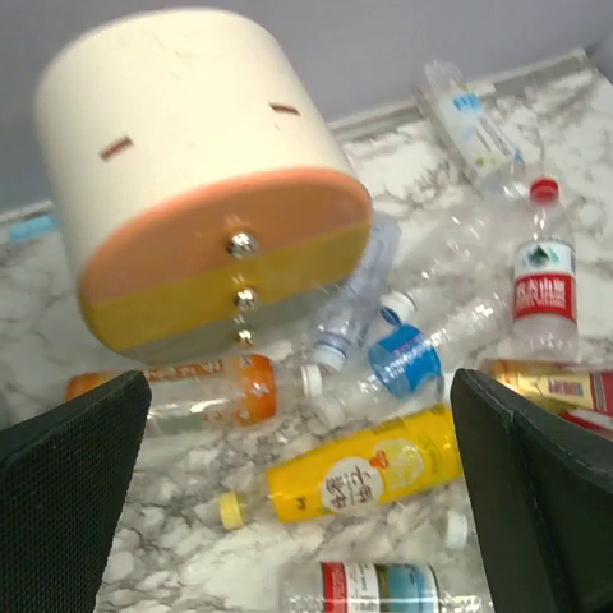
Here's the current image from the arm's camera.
> How much do the fingers need to go left or right to get in line with the yellow bottle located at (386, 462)? Roughly is fine. Write numbers in words.
right by fifty-nine millimetres
> Suppose you drive the end effector forward by 60 millimetres. Would you still come up short of the yellow bottle? Yes or no?
yes
